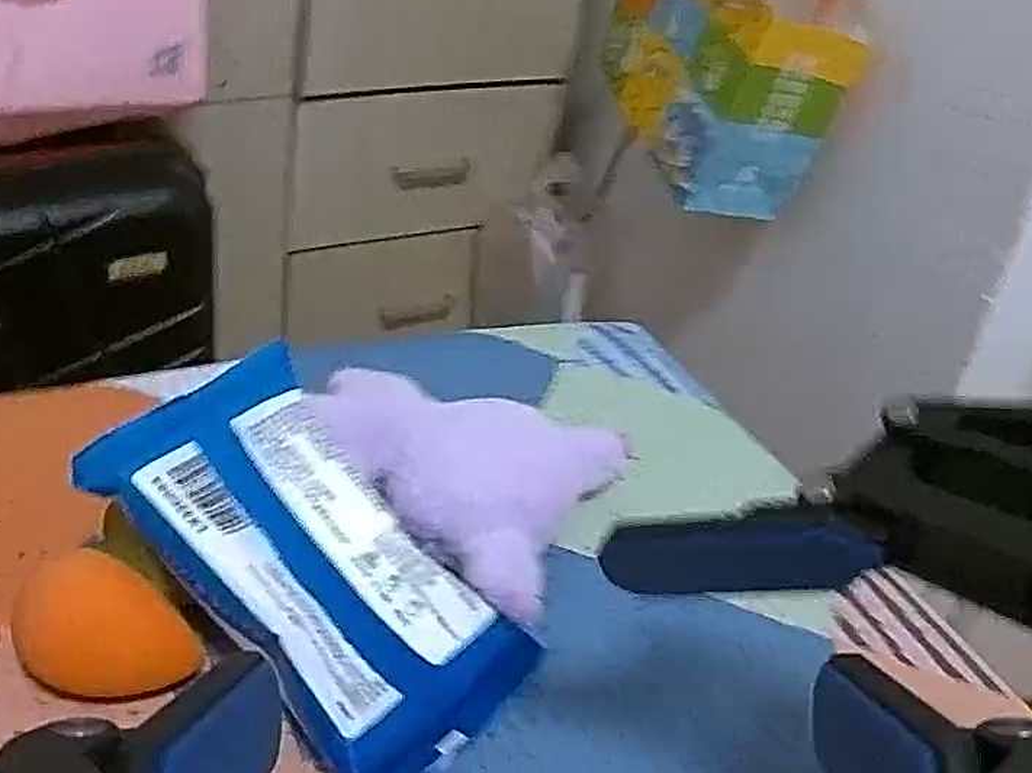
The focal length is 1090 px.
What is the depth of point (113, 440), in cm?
27.9
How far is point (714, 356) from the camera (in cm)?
112.8
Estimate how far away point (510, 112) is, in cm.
126.5
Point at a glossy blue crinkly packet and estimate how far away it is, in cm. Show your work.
Pixel: (391, 659)
Edge pixels: (174, 400), (456, 747)
Span in the image = √((456 - 174)² + (747 - 400)²) = 447 px
Actual span ≈ 12.5 cm
Depth = focal length · actual span / span in the image = 1090 · 12.5 / 447 = 30.5 cm
